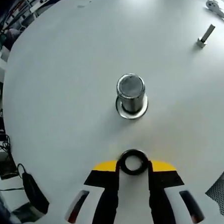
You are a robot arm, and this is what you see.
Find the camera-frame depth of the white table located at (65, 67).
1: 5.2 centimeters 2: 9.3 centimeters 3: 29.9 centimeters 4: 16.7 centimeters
4
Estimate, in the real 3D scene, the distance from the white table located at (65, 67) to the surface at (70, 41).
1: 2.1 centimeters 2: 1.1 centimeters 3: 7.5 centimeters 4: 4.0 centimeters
3
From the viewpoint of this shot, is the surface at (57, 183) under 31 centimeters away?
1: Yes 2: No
1
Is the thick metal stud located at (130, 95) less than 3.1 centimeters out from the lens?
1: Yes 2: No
2
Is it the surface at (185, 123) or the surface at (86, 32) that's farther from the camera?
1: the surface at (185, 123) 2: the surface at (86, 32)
2
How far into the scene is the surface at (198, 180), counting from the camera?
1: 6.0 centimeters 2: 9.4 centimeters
2
